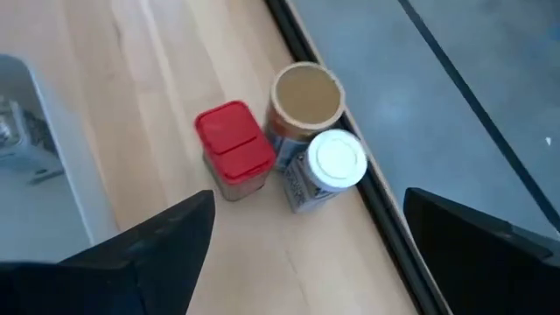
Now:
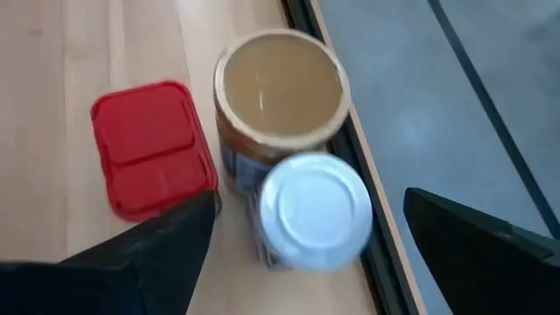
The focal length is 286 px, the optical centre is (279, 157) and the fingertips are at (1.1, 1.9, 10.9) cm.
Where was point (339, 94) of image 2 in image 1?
[338, 97]
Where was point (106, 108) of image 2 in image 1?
[204, 122]
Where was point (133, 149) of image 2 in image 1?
[224, 144]
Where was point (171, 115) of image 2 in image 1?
[242, 121]
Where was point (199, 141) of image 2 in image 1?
[260, 135]
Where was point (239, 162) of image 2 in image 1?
[285, 143]
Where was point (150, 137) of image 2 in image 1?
[232, 136]
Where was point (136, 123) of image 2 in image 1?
[223, 129]
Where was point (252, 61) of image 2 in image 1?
[290, 86]
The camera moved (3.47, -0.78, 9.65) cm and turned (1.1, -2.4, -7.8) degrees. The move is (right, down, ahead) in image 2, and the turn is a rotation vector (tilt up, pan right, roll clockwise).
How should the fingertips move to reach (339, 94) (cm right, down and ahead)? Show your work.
Same point in image 1: (338, 97)
Lens distortion: small
Without the rotation = (338, 97) rotated by (-1.1, 2.4, 7.8) degrees = (358, 112)
Disparity in x = 358 - 339 = 19 px
Pixels from centre = 358 - 279 = 79 px
Depth = (focal length * move right - pixels from centre * move ahead) / disparity = (286 * 3.47 - 79 * 9.65) / 19 = (992.42 - 762.35) / 19 = 230.07 / 19 = 12.1 cm
Right of the camera = (x - centre x) * depth / focal length = (339 - 279) * 12.1 / 286 = 2.5 cm
Down from the camera = (y - centre y) * depth / focal length = (94 - 157) * 12.1 / 286 = -2.7 cm
Offset = (right, down, depth) - fingertips = (2.5, -2.7, 12.1) - (1.1, 1.9, 10.9) = (1.4, -4.6, 1.2) cm
Would closing now pinch that exact spot? no
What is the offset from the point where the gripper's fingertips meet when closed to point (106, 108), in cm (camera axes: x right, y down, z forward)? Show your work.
Same point in image 1: (204, 122)
Lens distortion: small
Without the rotation = (204, 122) rotated by (-1.1, 2.4, 7.8) degrees = (222, 119)
Disparity in x = 222 - 106 = 116 px
Pixels from centre = 222 - 279 = -57 px
Depth = (focal length * move right - pixels from centre * move ahead) / disparity = (286 * 3.47 - (-57) * 9.65) / 116 = (992.42 - (-550.05)) / 116 = 1542.47 / 116 = 13.3 cm
Right of the camera = (x - centre x) * depth / focal length = (106 - 279) * 13.3 / 286 = -8.0 cm
Down from the camera = (y - centre y) * depth / focal length = (108 - 157) * 13.3 / 286 = -2.3 cm
Offset = (right, down, depth) - fingertips = (-8.0, -2.3, 13.3) - (1.1, 1.9, 10.9) = (-9.1, -4.2, 2.4) cm
Would closing now pinch that exact spot? no
